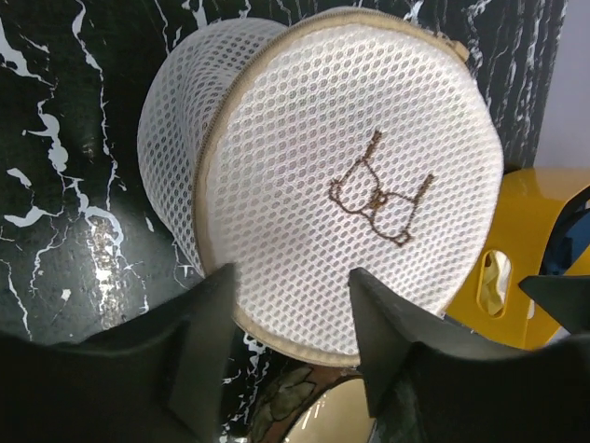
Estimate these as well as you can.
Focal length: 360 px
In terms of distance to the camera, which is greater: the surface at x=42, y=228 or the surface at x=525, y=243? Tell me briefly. The surface at x=525, y=243 is the more distant one.
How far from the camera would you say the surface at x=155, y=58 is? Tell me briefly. The camera is 0.203 metres from the surface at x=155, y=58.
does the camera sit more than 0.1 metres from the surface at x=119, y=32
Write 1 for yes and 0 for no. 1
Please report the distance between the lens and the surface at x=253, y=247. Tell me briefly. Estimated at 0.143 metres.
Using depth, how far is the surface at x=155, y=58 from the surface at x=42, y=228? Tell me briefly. It's about 0.110 metres.
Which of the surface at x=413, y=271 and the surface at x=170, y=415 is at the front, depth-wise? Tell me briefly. The surface at x=170, y=415 is closest.
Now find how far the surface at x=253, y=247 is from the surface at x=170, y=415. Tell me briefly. The distance is about 0.074 metres.
